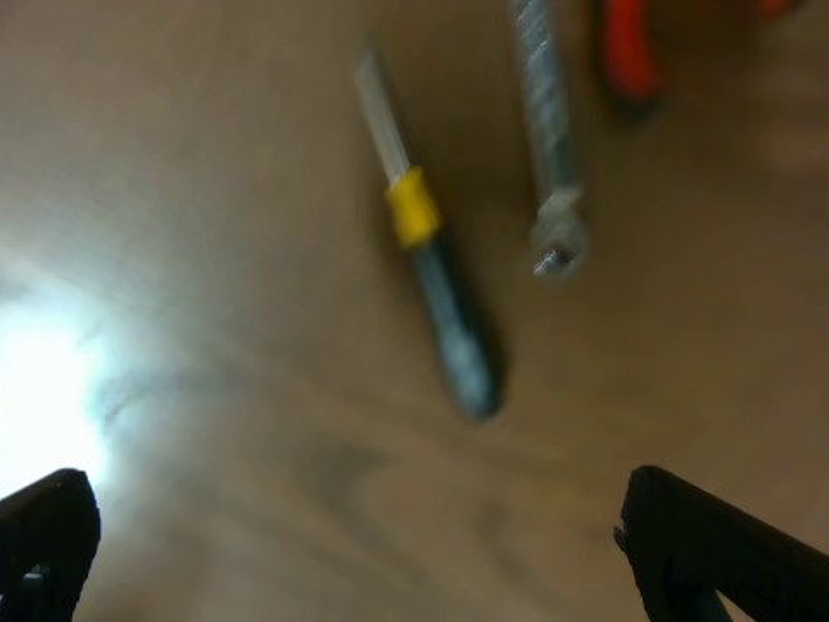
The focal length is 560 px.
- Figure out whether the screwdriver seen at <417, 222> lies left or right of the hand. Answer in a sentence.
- Horizontally, the screwdriver seen at <417, 222> is offset from the gripper to the right.
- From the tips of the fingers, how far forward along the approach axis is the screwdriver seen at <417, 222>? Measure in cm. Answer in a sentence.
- The fingertips would draw even with the screwdriver seen at <417, 222> after a forward move of 13.2 cm.
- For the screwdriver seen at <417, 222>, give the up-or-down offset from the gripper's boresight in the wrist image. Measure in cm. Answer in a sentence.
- To bring the jaws onto the screwdriver seen at <417, 222> vertically in the wrist view, the gripper should travel 1.4 cm up.
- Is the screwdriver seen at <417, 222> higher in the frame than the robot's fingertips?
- Yes.
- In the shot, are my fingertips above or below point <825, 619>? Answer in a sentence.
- In the shot, the fingertips are above point <825, 619>.
